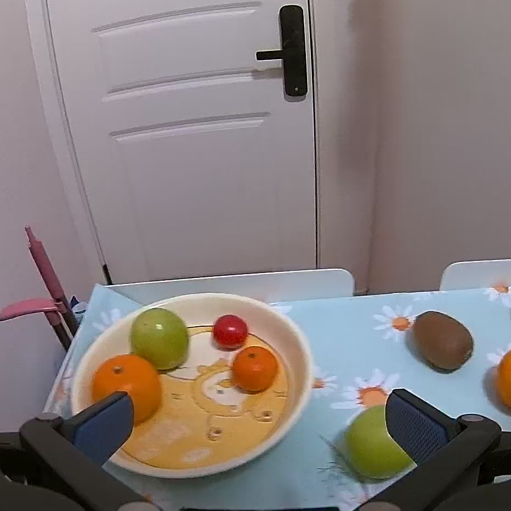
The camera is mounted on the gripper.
Input: Suppose this photo were printed on window glass so it reads correctly from indoors. Seen from indoors, is the green apple to the left or right of the kiwi?
Output: Left
Input: If the arm carries something sideways from the kiwi to the cherry tomato at (231, 331), which direction does it move across the picture, right or left?
Output: Left
Input: Swinging the camera left or right would put the green apple farther from the centre of view. Which is it?
Output: Right
